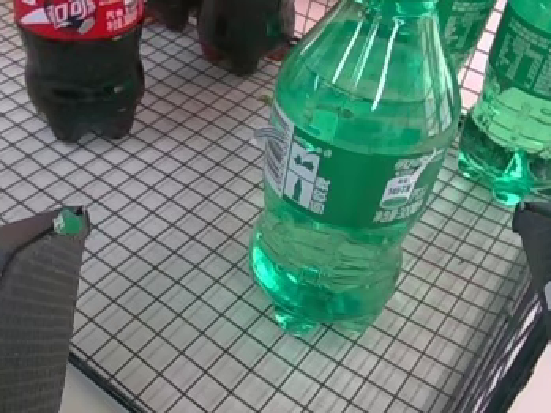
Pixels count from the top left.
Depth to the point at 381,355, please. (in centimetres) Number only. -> 27.2
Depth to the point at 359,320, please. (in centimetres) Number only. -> 26.7
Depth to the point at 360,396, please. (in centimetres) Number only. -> 25.7
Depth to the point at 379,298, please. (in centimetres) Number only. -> 26.0
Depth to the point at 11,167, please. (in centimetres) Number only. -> 31.5
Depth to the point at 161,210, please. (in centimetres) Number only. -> 31.1
